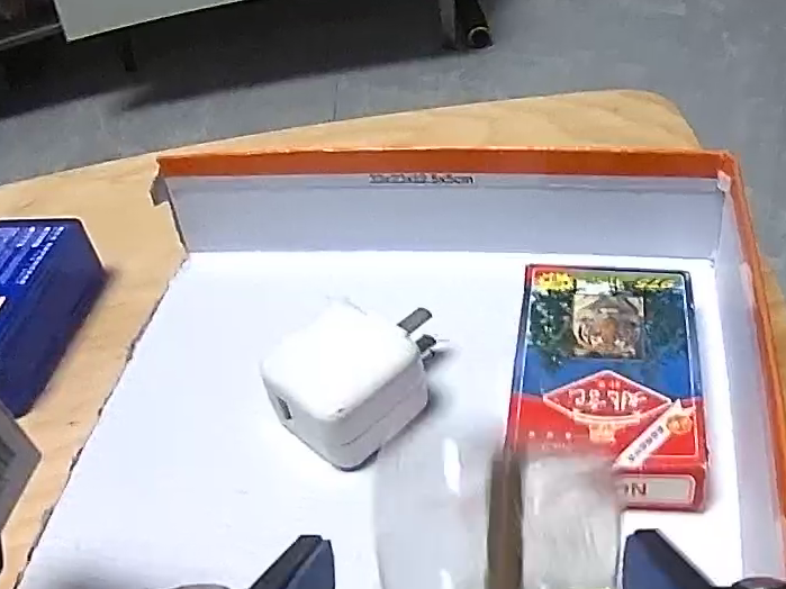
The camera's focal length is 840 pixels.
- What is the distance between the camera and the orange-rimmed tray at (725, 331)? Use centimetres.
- 26.5cm
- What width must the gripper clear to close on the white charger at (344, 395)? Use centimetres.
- 5.9cm
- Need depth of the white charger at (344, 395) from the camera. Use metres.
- 0.242m
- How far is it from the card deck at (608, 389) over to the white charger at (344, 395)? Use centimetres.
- 7.7cm
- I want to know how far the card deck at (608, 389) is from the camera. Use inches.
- 9.7in
